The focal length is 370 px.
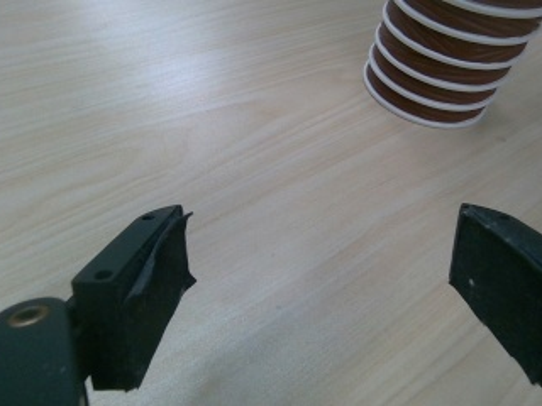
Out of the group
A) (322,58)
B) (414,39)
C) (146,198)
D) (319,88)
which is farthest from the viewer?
(322,58)

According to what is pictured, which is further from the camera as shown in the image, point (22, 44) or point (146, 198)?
point (22, 44)

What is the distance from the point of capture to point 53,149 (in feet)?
0.646

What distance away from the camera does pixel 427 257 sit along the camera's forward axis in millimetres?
175

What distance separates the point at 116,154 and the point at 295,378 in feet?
0.468

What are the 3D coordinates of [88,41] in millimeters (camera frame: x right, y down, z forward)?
(-126, -112, 258)

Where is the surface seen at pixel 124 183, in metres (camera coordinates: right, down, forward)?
(-0.073, -0.010, 0.187)

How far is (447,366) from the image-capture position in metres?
0.146

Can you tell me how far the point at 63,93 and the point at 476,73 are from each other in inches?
9.52

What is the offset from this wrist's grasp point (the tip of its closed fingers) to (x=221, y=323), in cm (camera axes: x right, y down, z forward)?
(-3.3, 4.1, 3.6)

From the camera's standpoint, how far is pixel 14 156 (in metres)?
0.192

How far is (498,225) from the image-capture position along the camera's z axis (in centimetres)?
8.2

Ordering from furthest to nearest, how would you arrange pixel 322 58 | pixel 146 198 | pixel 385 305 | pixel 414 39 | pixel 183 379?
pixel 322 58, pixel 414 39, pixel 146 198, pixel 385 305, pixel 183 379

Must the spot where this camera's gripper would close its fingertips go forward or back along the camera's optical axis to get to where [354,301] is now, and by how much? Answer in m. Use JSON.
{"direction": "forward", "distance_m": 0.046}

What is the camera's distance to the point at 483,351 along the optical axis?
0.493 feet

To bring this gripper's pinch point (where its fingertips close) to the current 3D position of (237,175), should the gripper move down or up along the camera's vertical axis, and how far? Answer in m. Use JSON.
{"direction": "up", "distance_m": 0.022}

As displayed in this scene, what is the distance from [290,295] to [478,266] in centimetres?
8.7

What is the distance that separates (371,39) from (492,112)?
10.9 centimetres

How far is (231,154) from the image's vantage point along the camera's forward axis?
0.672 feet

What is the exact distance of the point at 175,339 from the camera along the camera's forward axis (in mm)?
144

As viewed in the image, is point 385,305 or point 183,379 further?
point 385,305

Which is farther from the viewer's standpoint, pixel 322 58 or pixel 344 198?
pixel 322 58

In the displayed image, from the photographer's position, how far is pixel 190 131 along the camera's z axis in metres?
0.214

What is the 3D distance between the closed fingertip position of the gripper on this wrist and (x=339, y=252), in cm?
6.5

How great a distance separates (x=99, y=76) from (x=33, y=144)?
0.064 metres

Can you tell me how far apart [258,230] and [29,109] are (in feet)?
0.499

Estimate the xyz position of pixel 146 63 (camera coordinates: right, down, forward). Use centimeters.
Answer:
(-8.3, -9.4, 24.9)
